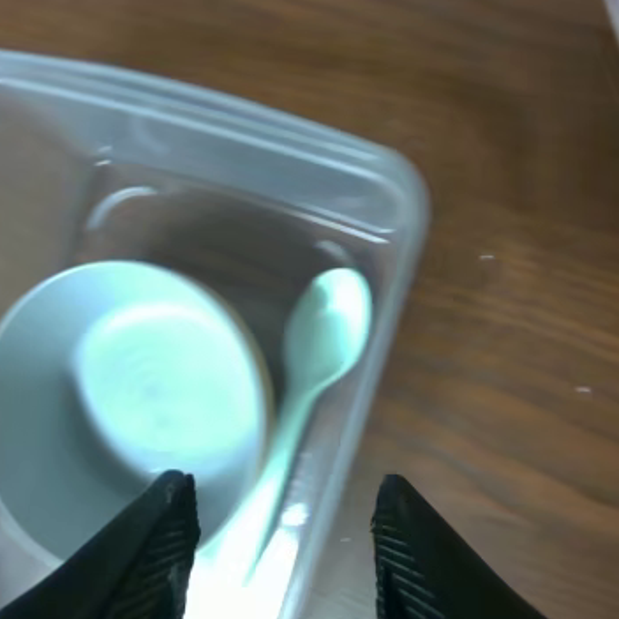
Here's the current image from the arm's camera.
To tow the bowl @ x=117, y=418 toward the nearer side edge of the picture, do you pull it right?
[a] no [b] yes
a

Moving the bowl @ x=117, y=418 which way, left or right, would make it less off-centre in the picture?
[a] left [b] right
b

